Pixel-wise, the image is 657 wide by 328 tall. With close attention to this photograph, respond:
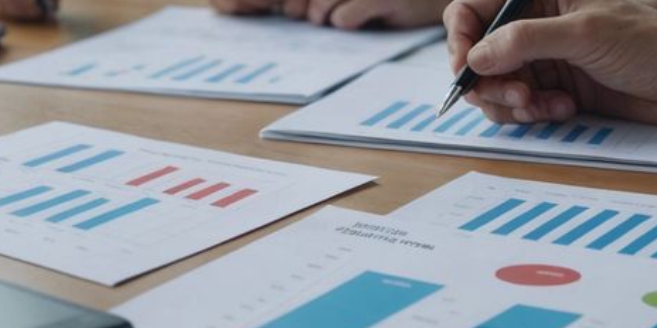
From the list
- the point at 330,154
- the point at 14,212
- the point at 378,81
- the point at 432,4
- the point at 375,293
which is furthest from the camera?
the point at 432,4

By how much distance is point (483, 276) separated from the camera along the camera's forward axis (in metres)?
0.77

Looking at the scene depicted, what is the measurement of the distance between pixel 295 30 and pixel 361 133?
19.6 inches

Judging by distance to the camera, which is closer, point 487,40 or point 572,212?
point 572,212

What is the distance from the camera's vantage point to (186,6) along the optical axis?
5.84 feet

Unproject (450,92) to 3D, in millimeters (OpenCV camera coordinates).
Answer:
(102, -60, 1157)

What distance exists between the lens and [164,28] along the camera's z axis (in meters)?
1.60

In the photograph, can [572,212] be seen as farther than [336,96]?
No

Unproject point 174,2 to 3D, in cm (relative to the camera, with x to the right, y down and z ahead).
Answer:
(-20, -22, 182)

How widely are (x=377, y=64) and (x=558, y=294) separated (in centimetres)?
67

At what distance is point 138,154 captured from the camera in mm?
1046

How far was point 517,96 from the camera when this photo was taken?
1.12 metres

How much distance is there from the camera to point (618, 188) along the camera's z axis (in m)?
0.98

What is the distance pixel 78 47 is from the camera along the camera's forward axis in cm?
149

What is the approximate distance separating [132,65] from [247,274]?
65 centimetres

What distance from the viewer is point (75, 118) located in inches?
46.4

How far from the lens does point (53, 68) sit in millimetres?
1376

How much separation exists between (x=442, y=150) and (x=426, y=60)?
36 centimetres

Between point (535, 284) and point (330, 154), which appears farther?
point (330, 154)

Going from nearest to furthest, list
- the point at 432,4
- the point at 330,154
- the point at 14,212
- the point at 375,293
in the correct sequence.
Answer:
the point at 375,293
the point at 14,212
the point at 330,154
the point at 432,4

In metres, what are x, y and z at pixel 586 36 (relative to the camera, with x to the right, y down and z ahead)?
(0.20, -0.10, 1.09)

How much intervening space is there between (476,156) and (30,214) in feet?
1.17

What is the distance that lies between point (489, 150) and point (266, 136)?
0.60ft
